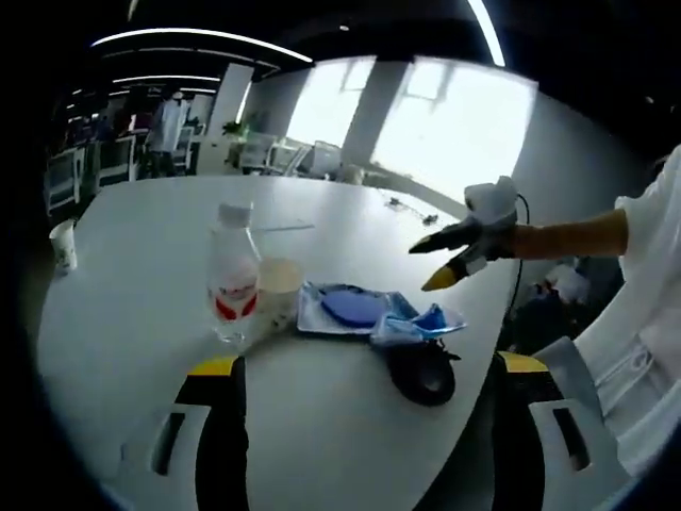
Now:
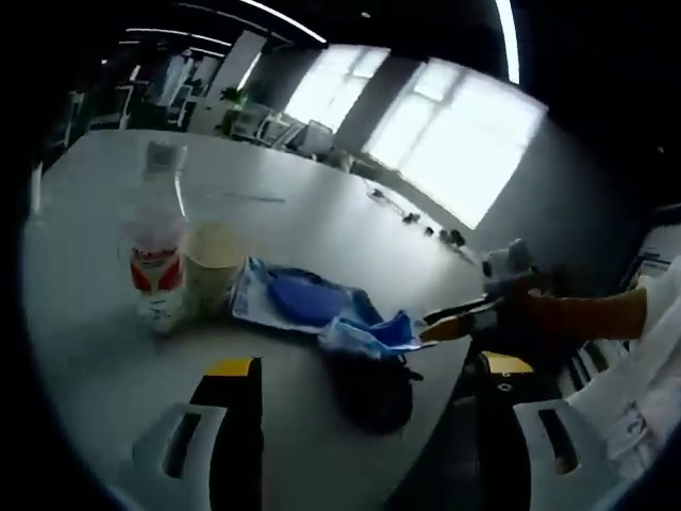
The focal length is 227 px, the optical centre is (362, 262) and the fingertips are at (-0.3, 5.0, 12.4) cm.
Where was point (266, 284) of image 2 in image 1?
[319, 301]
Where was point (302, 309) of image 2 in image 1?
[353, 315]
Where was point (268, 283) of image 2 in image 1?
[321, 299]
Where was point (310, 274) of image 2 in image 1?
[352, 286]
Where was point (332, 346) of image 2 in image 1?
[383, 340]
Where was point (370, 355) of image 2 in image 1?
[414, 339]
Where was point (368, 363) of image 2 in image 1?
[414, 347]
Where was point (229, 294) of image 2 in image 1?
[293, 312]
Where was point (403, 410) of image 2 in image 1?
[449, 386]
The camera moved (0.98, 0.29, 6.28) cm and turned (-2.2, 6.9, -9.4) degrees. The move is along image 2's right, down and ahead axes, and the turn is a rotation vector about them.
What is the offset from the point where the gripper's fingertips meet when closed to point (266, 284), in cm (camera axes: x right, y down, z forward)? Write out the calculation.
Same point in image 1: (319, 301)
Lens distortion: too large to triangulate
Estimated depth: about 28.7 cm
Right of the camera: about -13.0 cm
Down from the camera: about 3.0 cm
From the fingertips = (right, down, depth) - fingertips = (-13.0, 3.0, 28.7) - (-0.3, 5.0, 12.4) = (-12.7, -2.0, 16.3) cm
Between the fingers? no
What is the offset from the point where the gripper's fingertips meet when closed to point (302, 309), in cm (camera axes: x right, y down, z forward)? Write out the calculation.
Same point in image 1: (353, 315)
Lens distortion: too large to triangulate
Estimated depth: about 28.6 cm
Right of the camera: about -7.9 cm
Down from the camera: about 6.1 cm
From the fingertips = (right, down, depth) - fingertips = (-7.9, 6.1, 28.6) - (-0.3, 5.0, 12.4) = (-7.6, 1.1, 16.2) cm
Between the fingers? no
